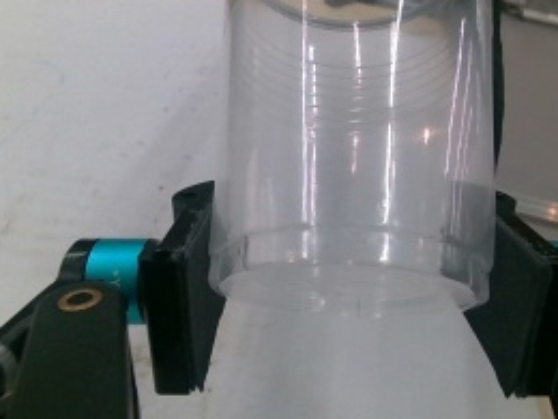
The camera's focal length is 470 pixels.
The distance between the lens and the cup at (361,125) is 80 mm.
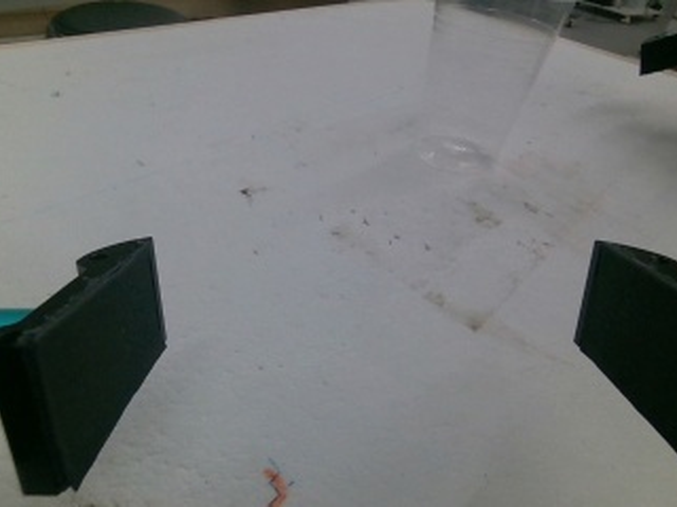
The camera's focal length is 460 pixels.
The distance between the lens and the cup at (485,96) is 242 mm.
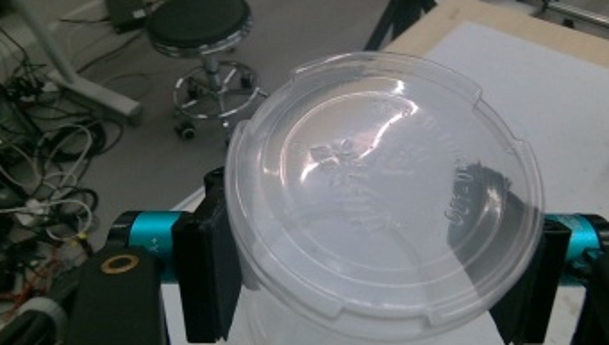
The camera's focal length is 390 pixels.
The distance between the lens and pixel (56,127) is 1554 mm.
